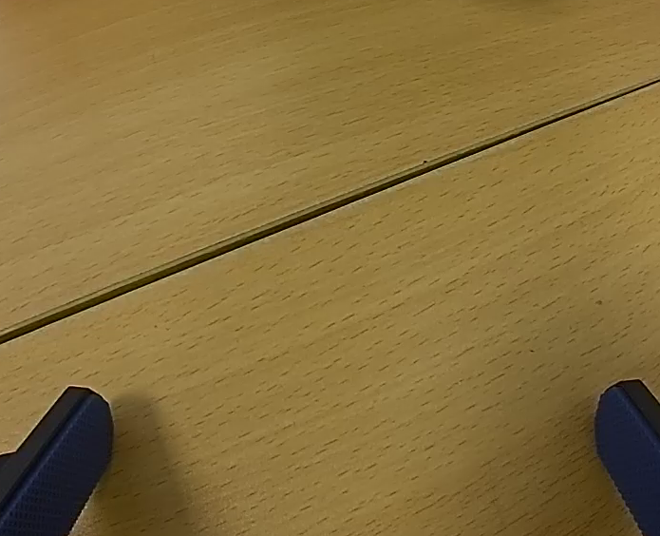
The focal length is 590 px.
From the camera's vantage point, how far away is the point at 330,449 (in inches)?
4.45

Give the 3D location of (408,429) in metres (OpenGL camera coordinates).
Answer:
(0.016, -0.033, -0.114)

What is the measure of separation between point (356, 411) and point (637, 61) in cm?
14.9

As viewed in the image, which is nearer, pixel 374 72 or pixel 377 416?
pixel 377 416

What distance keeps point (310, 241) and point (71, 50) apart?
0.400ft

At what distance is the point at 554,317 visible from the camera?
125 mm

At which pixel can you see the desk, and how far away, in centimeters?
(256, 131), 15.8 centimeters

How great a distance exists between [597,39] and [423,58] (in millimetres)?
65

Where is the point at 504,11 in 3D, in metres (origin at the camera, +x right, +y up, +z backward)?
(0.061, 0.089, -0.185)

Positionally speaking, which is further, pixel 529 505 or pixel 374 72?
pixel 374 72

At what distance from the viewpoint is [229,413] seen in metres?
0.12

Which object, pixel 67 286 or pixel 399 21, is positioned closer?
pixel 67 286

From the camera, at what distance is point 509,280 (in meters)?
0.13

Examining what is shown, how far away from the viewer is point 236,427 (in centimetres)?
11.6

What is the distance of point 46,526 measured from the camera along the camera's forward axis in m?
0.08

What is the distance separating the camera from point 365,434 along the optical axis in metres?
0.11

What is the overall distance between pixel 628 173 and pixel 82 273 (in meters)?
0.15

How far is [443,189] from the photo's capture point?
0.475 feet
